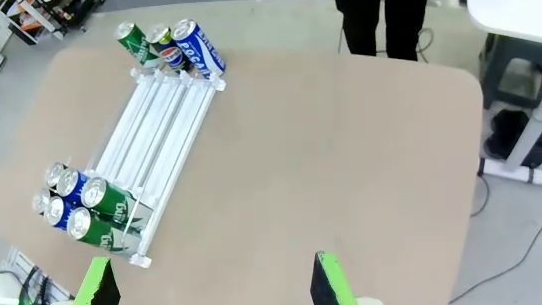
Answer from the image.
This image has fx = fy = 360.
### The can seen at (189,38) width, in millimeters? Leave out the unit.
51

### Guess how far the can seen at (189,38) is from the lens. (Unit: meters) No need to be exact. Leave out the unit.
0.63

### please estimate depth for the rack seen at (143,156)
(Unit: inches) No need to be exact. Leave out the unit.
28

